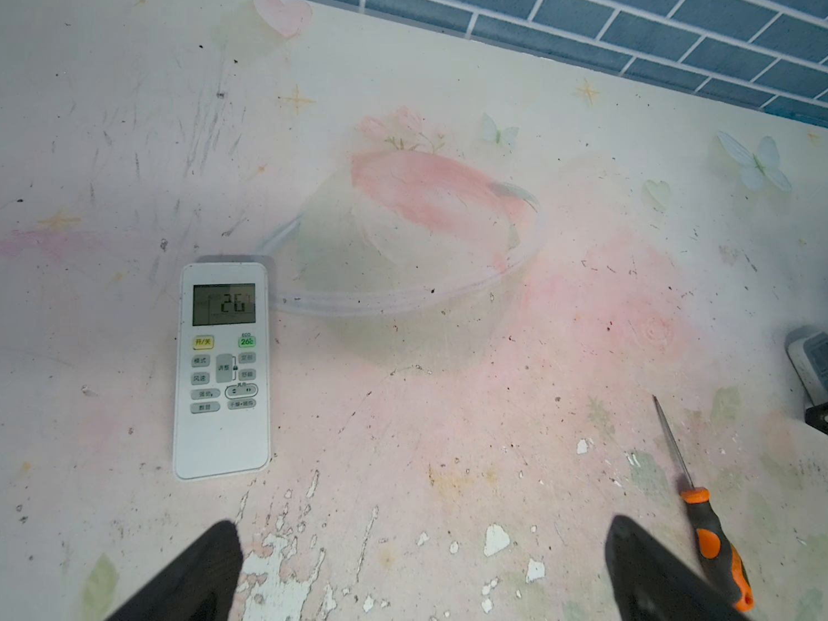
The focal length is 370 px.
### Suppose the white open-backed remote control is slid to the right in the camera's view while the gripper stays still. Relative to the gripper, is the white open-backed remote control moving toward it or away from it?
Toward it.

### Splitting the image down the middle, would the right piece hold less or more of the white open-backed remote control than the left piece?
Less.

